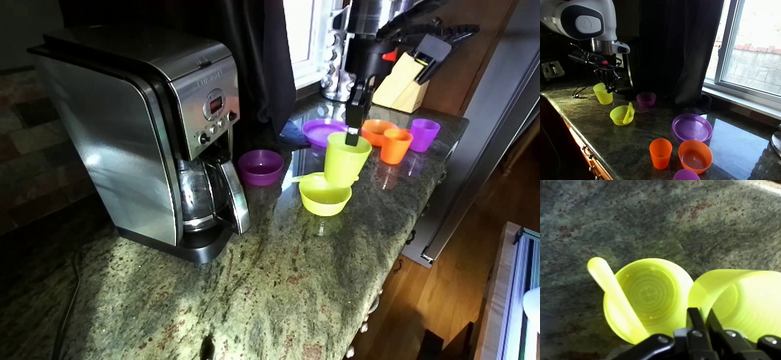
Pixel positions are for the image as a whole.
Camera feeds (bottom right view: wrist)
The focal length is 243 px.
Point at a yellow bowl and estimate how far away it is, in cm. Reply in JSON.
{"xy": [653, 288], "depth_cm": 34.4}
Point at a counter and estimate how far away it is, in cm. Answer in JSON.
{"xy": [547, 232], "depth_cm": 30.7}
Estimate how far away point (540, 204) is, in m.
0.295
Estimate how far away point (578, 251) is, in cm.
31.9
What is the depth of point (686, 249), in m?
0.336
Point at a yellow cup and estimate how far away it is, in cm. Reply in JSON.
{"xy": [767, 305], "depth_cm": 19.9}
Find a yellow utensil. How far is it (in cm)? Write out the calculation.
Pixel: (616, 298)
Opposite edges: (592, 258), (637, 337)
Apparent span = √((637 − 592)² + (337 − 258)²) = 91 px
Actual span ≈ 11.4 cm
Distance from the camera = focal length × actual span / apparent span = 243 × 11.4 / 91 = 30.4 cm
